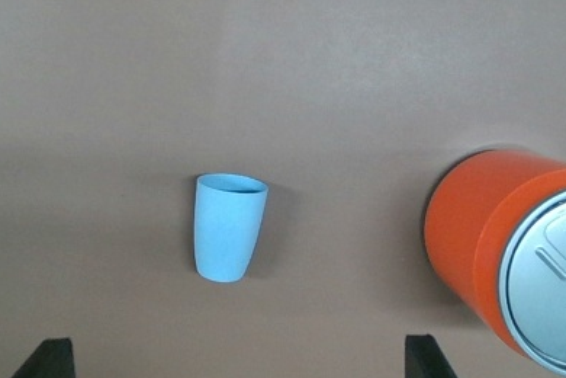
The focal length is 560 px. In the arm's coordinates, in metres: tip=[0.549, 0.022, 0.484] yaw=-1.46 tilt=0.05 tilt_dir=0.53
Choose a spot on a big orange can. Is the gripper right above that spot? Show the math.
Big orange can: at (550, 255)
Spot straight below the gripper: (273, 162)
Offset right in the image ≈ 0.231 m
Offset up in the image ≈ -0.056 m
Image right, in the arm's axes = (cos(yaw), sin(yaw)) = (cos(-1.46), sin(-1.46)) = (0.111, -0.994)
Image up, in the arm's axes = (-sin(yaw), cos(yaw)) = (0.994, 0.111)
Move = offset right × image right + offset up × image up = 0.231 × (0.111, -0.994) + (-0.056) × (0.994, 0.111) = (-0.030, -0.236) m
New position = tip + move = (0.549, 0.022) + (-0.030, -0.236) = (0.519, -0.214) m
Length of the move = √((-0.030)² + (-0.236)²) = 0.238 m
Lined up (within 0.02 m)? 0.238 ≥ 0.02, so no
